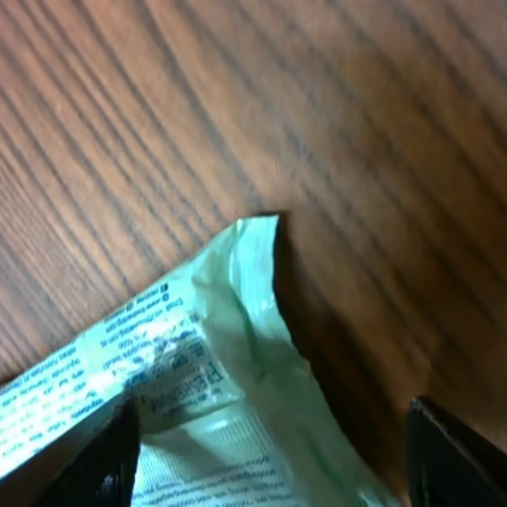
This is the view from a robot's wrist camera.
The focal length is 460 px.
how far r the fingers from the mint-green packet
0.7 centimeters.
